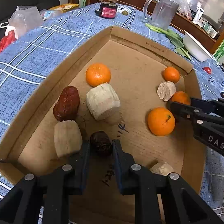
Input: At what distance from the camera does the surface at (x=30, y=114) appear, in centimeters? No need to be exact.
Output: 11 cm.
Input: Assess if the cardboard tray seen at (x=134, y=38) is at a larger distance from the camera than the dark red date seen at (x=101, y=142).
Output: Yes.
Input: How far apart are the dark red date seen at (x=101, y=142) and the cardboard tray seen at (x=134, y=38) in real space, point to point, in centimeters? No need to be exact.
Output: 22 cm.
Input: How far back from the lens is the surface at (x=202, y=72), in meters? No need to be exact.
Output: 0.30 m.
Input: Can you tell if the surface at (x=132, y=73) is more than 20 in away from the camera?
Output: No.
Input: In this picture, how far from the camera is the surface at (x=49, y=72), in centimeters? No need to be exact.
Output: 17 cm.
